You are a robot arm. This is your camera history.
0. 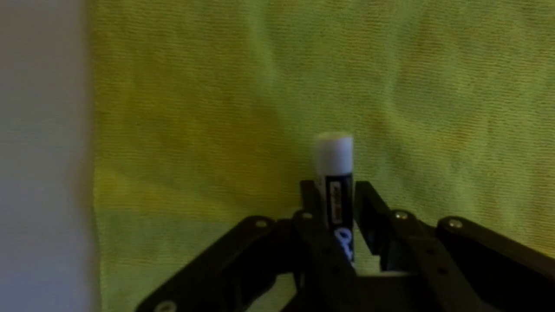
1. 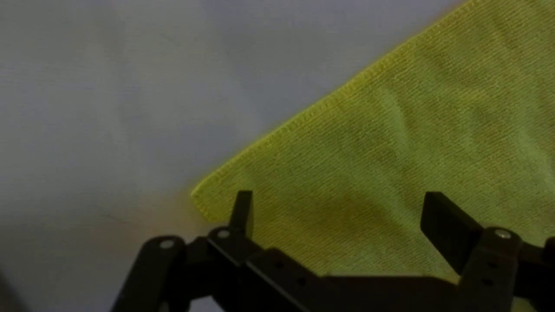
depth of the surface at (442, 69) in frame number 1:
0.161 metres
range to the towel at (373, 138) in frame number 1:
0.167 metres
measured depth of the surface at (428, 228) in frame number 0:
0.130 metres
